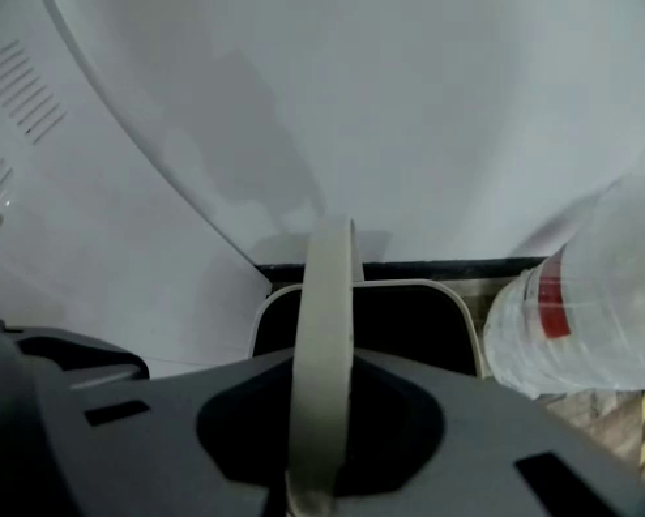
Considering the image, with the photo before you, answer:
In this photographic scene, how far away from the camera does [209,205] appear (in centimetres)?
28.7

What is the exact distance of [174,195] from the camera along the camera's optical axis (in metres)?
0.242

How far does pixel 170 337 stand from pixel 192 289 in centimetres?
8.5

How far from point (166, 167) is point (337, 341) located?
31.1 cm

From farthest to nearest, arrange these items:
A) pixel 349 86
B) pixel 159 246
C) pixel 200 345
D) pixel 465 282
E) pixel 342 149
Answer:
pixel 465 282 → pixel 200 345 → pixel 159 246 → pixel 342 149 → pixel 349 86

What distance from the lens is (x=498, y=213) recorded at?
0.236m

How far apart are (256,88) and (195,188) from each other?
183 millimetres

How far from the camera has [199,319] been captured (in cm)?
29.7

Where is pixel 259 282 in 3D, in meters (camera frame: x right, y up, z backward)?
(-0.164, -0.063, -0.490)

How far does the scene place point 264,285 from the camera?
516 mm

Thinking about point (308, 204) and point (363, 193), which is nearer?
point (363, 193)

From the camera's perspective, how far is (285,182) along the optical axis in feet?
0.787

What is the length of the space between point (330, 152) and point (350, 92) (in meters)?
0.068

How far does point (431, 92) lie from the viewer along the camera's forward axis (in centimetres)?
12.6

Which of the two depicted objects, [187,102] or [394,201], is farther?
[394,201]

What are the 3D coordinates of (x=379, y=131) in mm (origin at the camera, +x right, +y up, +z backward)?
(57, 127, -169)

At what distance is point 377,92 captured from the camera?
0.135 meters

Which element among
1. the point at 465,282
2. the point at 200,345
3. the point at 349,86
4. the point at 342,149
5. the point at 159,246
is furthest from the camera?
the point at 465,282

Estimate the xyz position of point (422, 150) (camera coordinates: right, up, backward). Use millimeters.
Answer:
(108, 116, -180)

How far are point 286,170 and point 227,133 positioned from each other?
81mm

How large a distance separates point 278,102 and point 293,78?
2.7 cm

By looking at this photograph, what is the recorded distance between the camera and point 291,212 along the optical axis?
0.959ft

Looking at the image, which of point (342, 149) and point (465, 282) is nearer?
point (342, 149)
